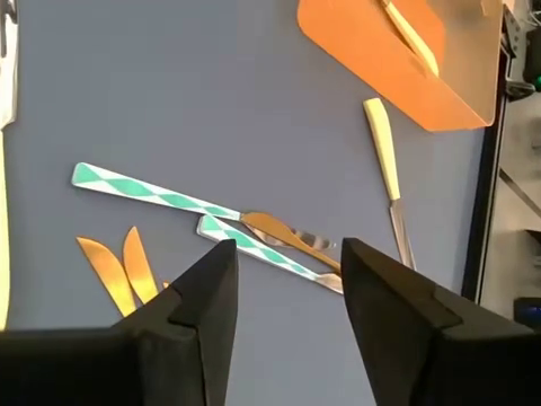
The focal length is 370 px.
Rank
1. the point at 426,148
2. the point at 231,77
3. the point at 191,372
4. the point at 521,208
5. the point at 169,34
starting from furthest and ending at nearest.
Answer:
the point at 521,208, the point at 426,148, the point at 231,77, the point at 169,34, the point at 191,372

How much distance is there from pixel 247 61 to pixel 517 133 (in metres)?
3.073

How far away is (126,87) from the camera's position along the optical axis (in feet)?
0.794

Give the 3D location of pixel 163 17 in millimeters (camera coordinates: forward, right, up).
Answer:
(263, -77, 134)

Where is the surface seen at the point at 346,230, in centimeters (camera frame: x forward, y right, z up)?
(35.8, 7.3, -2.6)

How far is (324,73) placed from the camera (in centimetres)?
35.9

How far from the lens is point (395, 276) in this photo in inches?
3.22

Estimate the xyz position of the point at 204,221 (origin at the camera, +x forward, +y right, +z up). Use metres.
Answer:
(0.261, -0.047, -0.013)

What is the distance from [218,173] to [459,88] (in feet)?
1.093

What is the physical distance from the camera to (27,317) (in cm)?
19.7

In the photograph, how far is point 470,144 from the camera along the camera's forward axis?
527 mm

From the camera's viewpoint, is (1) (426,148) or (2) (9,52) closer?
(2) (9,52)

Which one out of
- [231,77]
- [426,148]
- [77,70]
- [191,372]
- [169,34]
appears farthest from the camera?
[426,148]

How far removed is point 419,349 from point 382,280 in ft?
0.055

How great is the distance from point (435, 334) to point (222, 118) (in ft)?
0.816

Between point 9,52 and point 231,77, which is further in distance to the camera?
point 231,77

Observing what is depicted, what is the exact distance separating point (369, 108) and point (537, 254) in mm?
3055

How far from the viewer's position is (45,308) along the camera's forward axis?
20.2cm

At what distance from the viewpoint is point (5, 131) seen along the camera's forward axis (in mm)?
198

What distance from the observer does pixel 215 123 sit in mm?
281

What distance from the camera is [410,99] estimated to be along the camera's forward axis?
0.405 meters

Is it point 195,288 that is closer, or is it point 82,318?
point 195,288

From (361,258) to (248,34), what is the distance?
0.269 m
